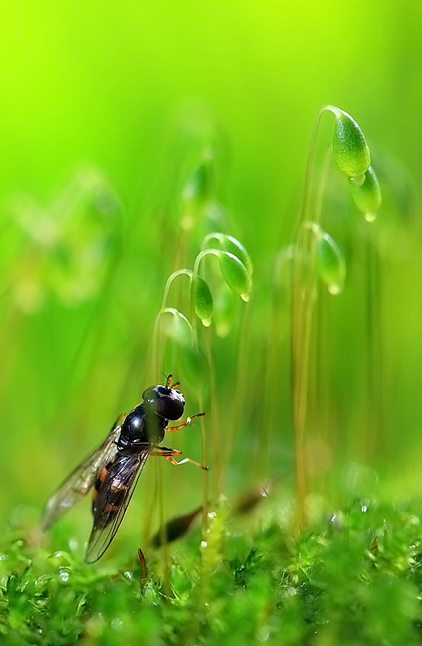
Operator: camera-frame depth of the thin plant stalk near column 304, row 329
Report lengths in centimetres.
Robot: Maybe 5.2 cm.
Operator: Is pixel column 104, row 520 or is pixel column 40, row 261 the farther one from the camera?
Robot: Pixel column 40, row 261.
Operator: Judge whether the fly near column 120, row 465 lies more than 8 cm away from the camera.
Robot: No
